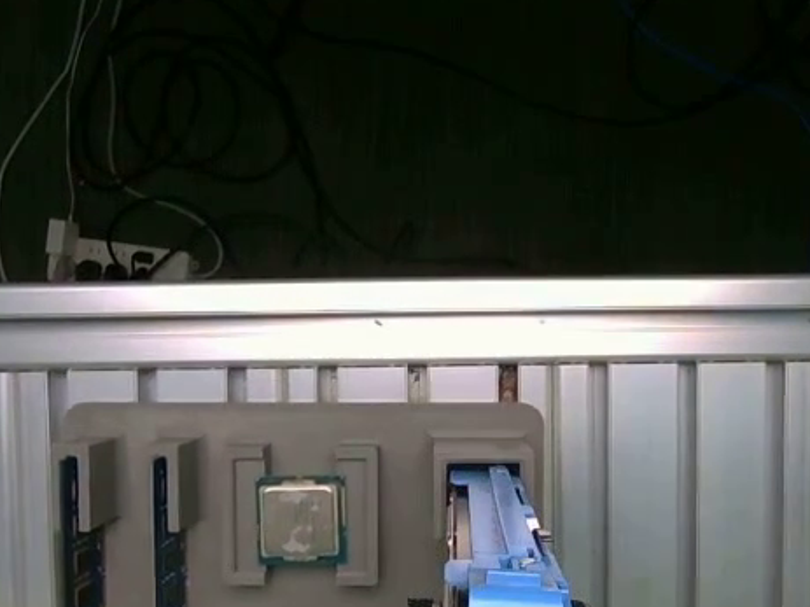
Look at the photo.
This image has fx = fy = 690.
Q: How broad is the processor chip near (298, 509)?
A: That'd be about 0.034 m.
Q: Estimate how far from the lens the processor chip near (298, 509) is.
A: Close to 0.286 m.
